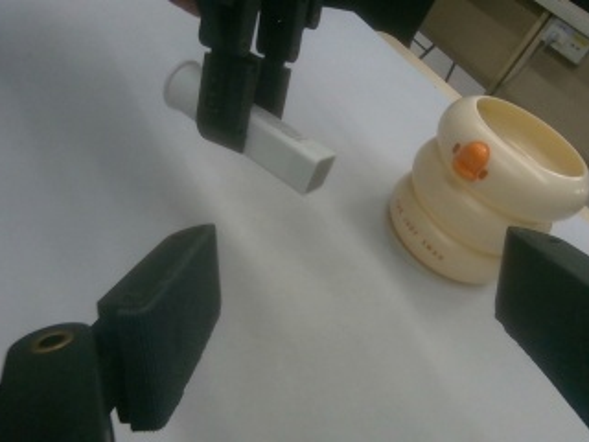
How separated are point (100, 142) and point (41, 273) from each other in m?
0.098

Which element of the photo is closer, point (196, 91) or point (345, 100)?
point (196, 91)

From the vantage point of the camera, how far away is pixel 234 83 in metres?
0.167

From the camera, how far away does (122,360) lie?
0.067 metres

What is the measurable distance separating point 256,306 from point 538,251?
0.153 meters

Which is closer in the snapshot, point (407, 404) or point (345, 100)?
point (407, 404)

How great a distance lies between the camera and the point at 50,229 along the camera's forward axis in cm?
20.5

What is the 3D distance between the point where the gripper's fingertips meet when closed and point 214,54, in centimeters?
10.6

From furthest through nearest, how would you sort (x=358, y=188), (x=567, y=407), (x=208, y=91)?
(x=358, y=188)
(x=567, y=407)
(x=208, y=91)

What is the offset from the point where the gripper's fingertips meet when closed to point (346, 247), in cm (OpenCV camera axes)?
(1.9, 0.9, 15.2)

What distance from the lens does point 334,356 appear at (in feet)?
0.676

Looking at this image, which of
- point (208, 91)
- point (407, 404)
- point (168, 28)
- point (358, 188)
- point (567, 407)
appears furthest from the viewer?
point (168, 28)

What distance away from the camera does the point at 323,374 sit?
19.7cm

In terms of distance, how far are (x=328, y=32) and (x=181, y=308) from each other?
0.513 meters

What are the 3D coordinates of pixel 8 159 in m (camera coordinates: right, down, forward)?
(-0.154, -0.033, 0.224)

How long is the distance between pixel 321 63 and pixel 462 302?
0.304 meters

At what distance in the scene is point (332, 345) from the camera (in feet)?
0.690

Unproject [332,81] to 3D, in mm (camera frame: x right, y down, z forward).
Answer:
(41, -148, 423)

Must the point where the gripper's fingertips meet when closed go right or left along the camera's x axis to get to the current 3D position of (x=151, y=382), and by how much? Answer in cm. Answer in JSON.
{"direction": "left", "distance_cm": 4.0}

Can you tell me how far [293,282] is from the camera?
0.754ft

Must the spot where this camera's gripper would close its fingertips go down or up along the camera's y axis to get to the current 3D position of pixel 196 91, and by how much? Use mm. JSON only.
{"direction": "up", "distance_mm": 69}

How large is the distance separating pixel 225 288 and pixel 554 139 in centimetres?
23.7

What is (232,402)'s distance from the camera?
17.6 centimetres

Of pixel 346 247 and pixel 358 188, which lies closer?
pixel 346 247

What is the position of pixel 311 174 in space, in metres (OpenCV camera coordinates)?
(0.008, -0.020, 0.171)

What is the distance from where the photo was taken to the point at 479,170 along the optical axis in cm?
21.6

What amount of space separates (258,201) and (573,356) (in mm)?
210
